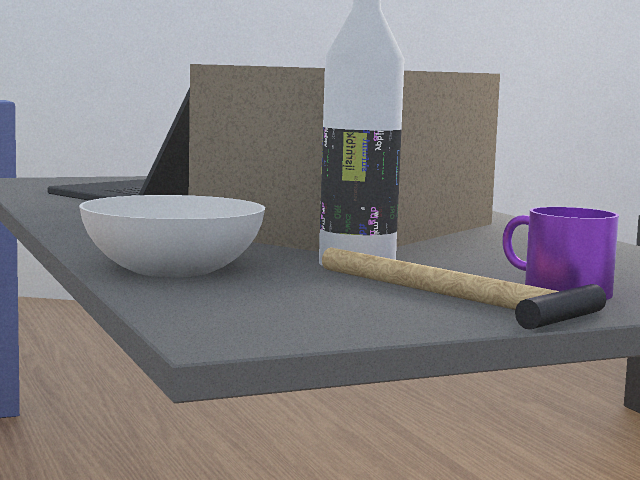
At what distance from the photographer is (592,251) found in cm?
104.5

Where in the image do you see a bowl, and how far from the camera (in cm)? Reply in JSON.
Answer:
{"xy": [172, 237], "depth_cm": 105.1}

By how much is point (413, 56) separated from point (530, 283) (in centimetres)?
321.4

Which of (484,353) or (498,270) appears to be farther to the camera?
(498,270)

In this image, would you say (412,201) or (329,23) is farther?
(329,23)

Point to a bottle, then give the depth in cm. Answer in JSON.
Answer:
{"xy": [362, 136], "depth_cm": 115.3}

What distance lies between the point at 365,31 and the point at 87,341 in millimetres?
2981

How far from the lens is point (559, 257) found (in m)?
1.050

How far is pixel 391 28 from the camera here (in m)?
4.195

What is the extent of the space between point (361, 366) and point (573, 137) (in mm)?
3462

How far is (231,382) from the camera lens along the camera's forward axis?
2.646 ft

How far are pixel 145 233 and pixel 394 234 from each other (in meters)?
0.294

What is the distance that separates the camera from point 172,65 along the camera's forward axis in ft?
14.325

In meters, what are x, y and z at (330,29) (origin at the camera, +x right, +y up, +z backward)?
(0.042, 0.836, -4.236)

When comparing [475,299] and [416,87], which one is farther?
[416,87]

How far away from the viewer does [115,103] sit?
443.2 centimetres

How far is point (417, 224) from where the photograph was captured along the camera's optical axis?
1384 mm

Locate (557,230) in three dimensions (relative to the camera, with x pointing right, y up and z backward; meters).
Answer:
(0.233, 0.009, -1.047)

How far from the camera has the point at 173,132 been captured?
155.0 centimetres
